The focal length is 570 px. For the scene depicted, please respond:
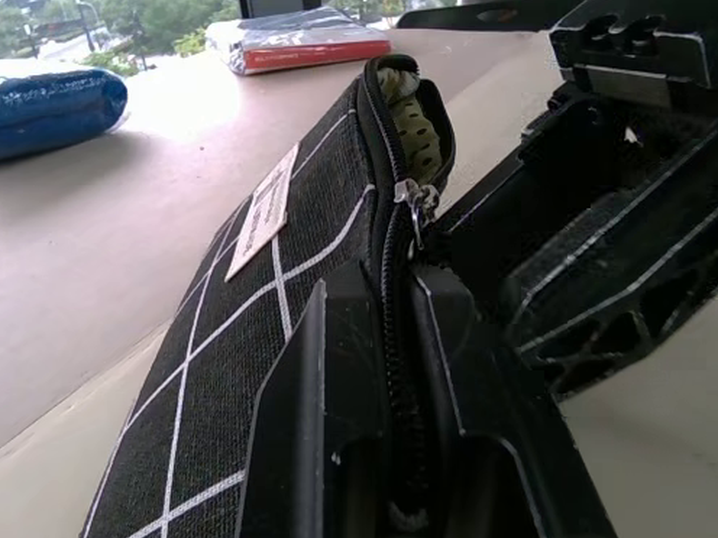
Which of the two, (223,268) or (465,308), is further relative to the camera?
(223,268)

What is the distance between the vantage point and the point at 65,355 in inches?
8.65

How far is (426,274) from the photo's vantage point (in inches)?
3.79

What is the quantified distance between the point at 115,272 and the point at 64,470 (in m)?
0.119

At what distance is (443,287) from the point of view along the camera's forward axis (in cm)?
9.0

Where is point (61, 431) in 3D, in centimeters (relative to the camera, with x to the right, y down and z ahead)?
(-9.9, 5.4, 18.6)

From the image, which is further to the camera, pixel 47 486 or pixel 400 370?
pixel 47 486

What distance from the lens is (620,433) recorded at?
0.168 meters

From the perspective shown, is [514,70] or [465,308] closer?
[465,308]

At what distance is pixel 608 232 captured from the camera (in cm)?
9.4

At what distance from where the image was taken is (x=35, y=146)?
1.382ft

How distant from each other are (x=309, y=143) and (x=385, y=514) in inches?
4.86

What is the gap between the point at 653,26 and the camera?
0.108 m

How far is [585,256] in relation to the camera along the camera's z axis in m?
0.092

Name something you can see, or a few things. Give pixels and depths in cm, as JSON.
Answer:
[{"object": "white label", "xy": [265, 211], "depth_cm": 16.6}, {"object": "grid pouch", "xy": [291, 271], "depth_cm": 13.1}]

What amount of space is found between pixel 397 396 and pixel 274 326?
2.12 inches

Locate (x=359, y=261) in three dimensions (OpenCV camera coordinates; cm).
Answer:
(0.0, -0.2, 10.6)

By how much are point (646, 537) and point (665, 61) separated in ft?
0.364
